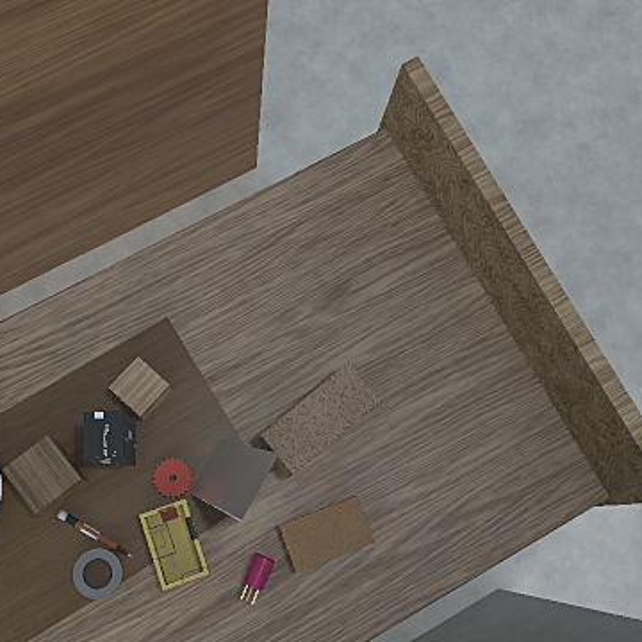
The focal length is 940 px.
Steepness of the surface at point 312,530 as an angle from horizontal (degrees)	0
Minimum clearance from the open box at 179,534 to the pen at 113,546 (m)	0.023
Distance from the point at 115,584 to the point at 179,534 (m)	0.086
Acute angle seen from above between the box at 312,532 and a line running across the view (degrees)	21
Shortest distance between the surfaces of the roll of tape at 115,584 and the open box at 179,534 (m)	0.035
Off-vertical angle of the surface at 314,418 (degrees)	90
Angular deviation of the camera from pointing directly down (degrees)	14
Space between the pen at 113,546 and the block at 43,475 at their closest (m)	0.007
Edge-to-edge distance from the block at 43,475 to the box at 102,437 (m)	0.018
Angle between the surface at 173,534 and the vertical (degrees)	90
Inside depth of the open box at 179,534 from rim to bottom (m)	0.030
